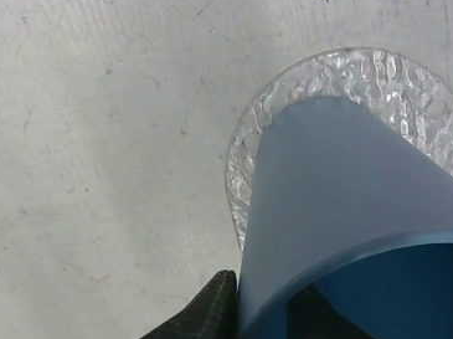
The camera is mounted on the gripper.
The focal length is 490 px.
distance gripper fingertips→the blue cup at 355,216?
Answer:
About 5.2 cm
